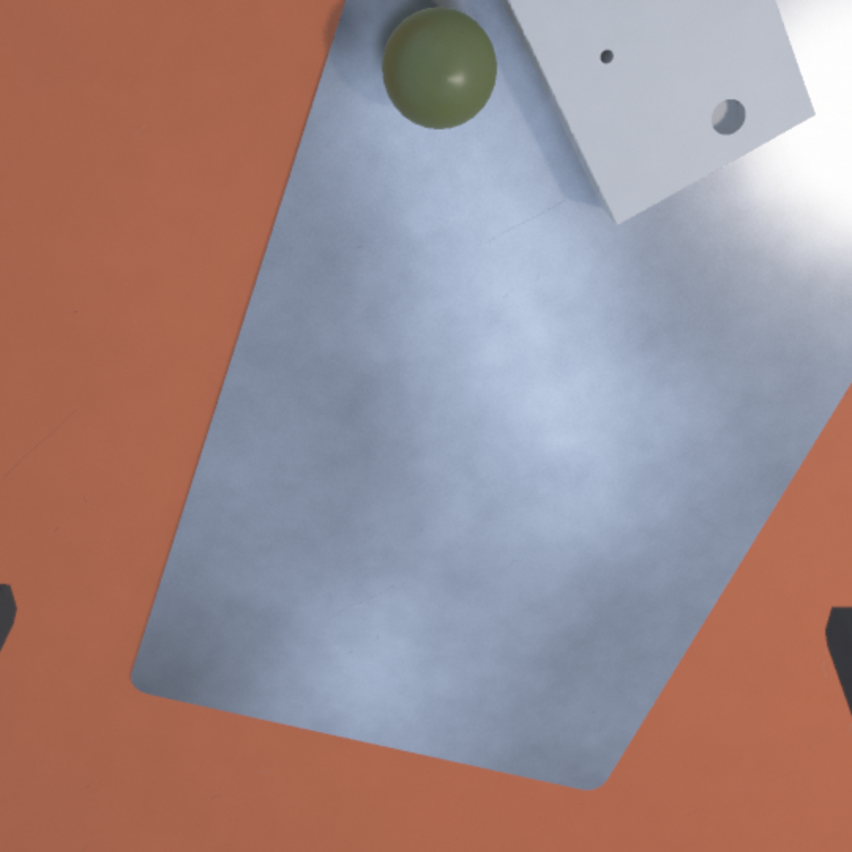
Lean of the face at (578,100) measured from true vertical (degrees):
90
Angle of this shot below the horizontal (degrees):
62
